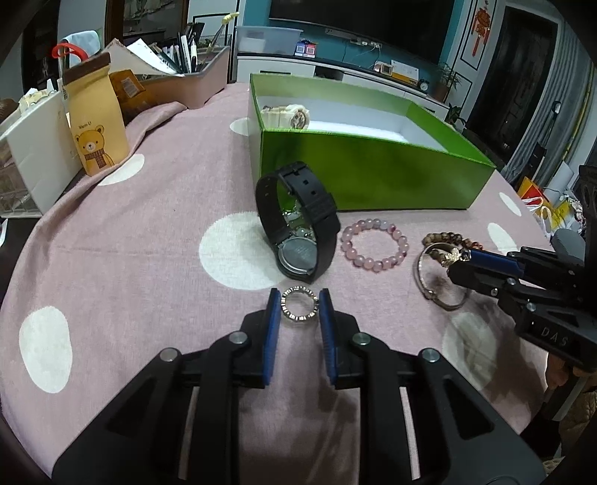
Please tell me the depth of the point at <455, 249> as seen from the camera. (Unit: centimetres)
16 cm
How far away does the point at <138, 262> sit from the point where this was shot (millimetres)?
135 mm
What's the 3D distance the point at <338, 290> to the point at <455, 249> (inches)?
4 in
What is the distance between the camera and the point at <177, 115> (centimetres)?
30 cm
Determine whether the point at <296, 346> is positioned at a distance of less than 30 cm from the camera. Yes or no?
yes
